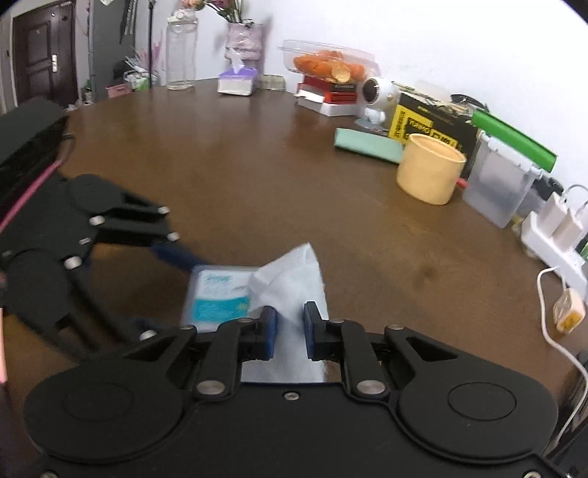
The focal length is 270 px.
Of the two, the surface at 497,323 and the surface at 473,431, the farther is the surface at 497,323.
The distance from the camera to the surface at 393,209 comes out to 33.7 cm.
The surface at 471,331 has a depth from the camera of 20.6 cm.
The surface at 311,349 appears at a camera distance of 9.5 cm.
From the viewpoint of this photo, the surface at 279,273 is 15.9 cm away.
The Euclidean distance from the surface at 142,223 to the surface at 311,349 measures 15.2 cm.
The actual distance between the surface at 473,431 and the surface at 393,209 is close to 32.6 cm.
The depth of the surface at 142,223 is 17.8 cm.
